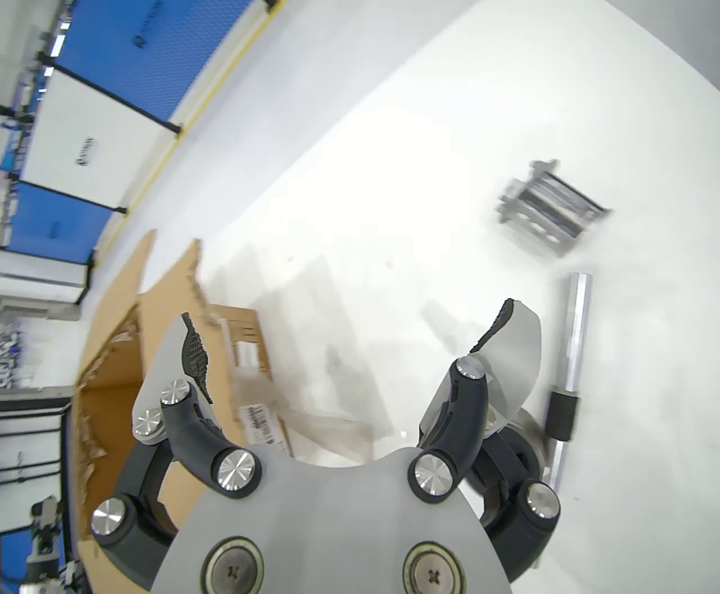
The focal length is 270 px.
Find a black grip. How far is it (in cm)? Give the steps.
Pixel: (563, 405)
Edges: (555, 439), (565, 393)
Size in the image = sqrt((565 - 555)^2 + (439 - 393)^2) = 47 px
Actual size ≈ 3.3 cm
Distance = focal length * actual size / size in the image = 270 * 3.3 / 47 = 19.0 cm
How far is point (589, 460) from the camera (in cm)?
18.0
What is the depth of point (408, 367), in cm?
27.5
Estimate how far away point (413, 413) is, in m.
0.264
